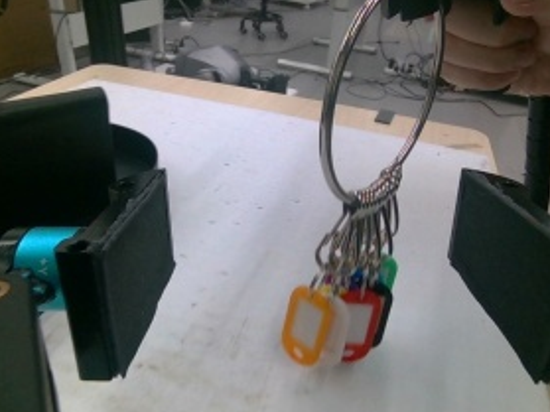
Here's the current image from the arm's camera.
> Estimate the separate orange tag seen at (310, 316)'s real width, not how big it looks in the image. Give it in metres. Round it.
About 0.02 m, judging by the image.
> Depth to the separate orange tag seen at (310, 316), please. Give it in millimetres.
Close to 198 mm.
